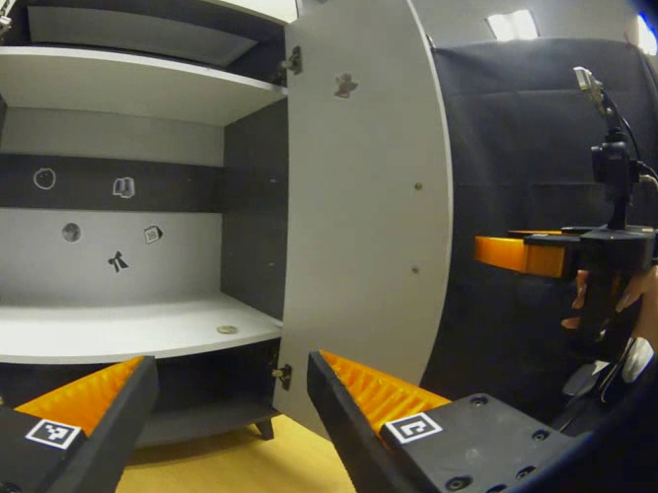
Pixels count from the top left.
Q1. Taking 28 in as the threshold, is the spot at pixel (288, 227) beyond it from the camera?
(A) No
(B) Yes
A1. (A)

Q2. Tell me if the spot at pixel (27, 352) is farther away than the spot at pixel (293, 297).
(A) No
(B) Yes
A2. (A)

Q3. depth of the spot at pixel (492, 197)
(A) 47 in
(B) 29 in
A3. (B)

Q4. is the spot at pixel (291, 242) nearer to camera compared to the spot at pixel (440, 180)
(A) Yes
(B) No
A4. (B)

Q5. Looking at this photo, what's the depth of the spot at pixel (29, 109)?
(A) 13 in
(B) 6 in
(C) 29 in
(D) 3 in
A5. (A)

Q6. The spot at pixel (288, 227) and the spot at pixel (29, 109): distance?
(A) 11 in
(B) 47 in
(C) 5 in
(D) 23 in
A6. (D)

